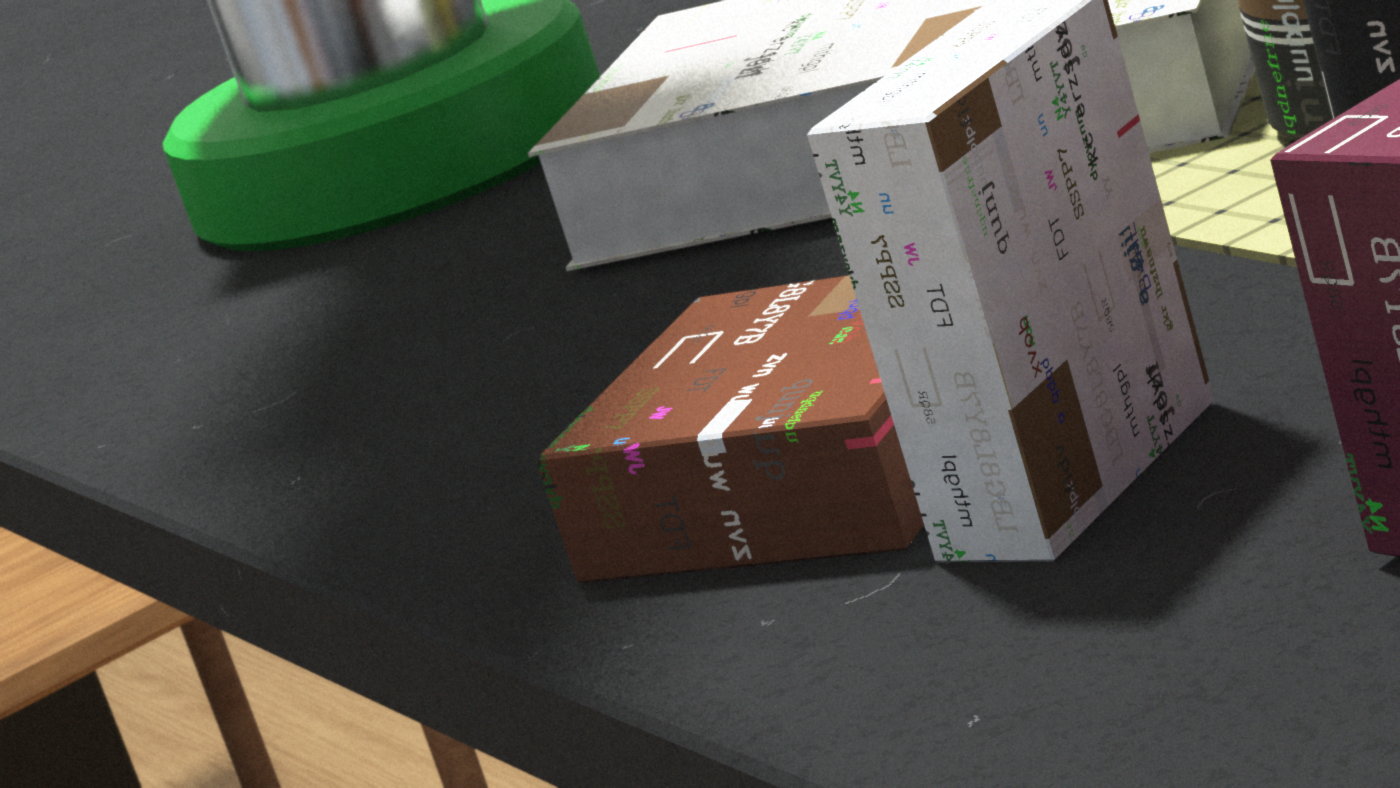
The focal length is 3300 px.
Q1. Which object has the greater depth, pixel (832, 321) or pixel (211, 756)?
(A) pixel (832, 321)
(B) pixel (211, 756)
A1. (B) pixel (211, 756)

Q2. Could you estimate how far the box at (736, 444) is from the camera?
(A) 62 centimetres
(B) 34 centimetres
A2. (A) 62 centimetres

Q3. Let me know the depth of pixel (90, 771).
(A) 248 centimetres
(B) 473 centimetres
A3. (A) 248 centimetres

